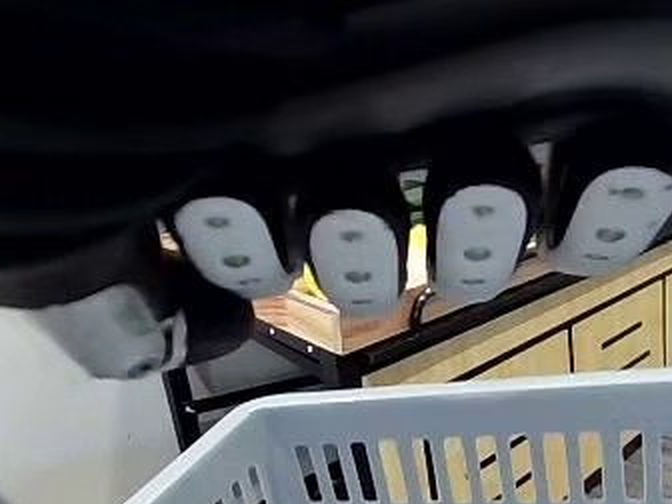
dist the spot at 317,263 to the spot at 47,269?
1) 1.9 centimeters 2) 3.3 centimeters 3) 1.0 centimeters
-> 2)
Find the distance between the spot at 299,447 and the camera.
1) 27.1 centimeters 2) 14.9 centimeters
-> 1)
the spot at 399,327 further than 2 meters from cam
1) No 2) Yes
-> 1)
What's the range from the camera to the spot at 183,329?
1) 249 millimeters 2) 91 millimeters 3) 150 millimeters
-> 2)
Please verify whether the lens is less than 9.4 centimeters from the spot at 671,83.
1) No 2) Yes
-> 2)
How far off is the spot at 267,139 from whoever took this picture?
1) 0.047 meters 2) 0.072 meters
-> 2)
